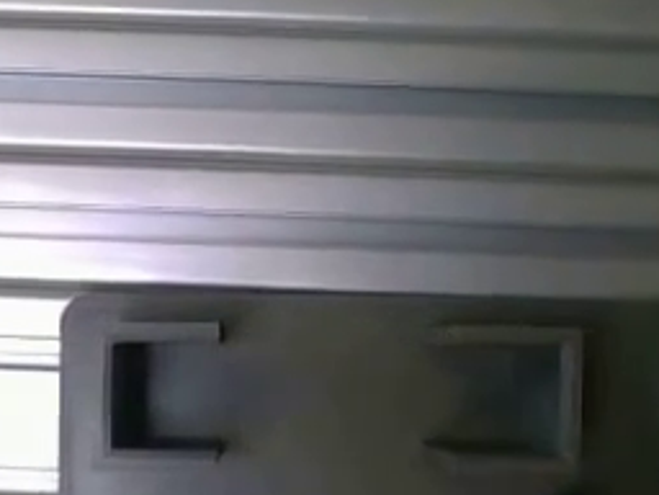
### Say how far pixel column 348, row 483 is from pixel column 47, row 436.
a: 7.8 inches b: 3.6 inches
b: 3.6 inches

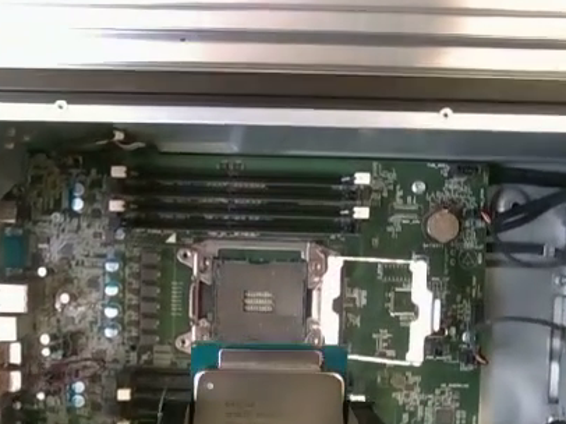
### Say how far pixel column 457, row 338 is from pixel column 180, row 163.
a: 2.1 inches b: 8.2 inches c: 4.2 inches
b: 8.2 inches

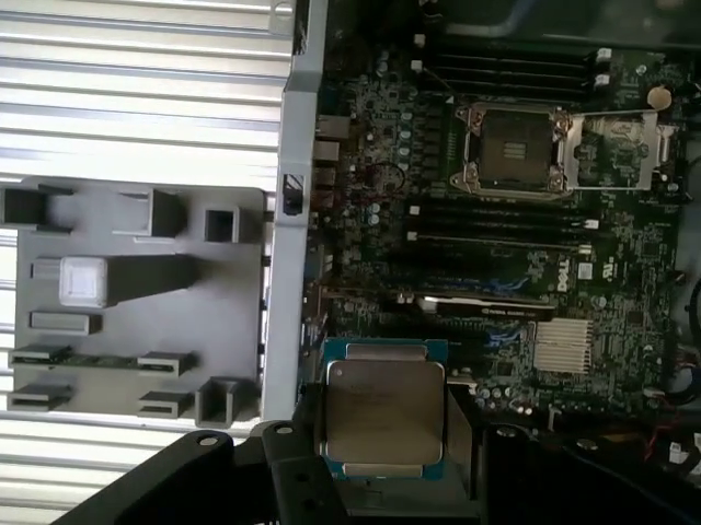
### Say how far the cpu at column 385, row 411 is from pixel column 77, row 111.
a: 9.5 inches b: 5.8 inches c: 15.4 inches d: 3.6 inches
c: 15.4 inches

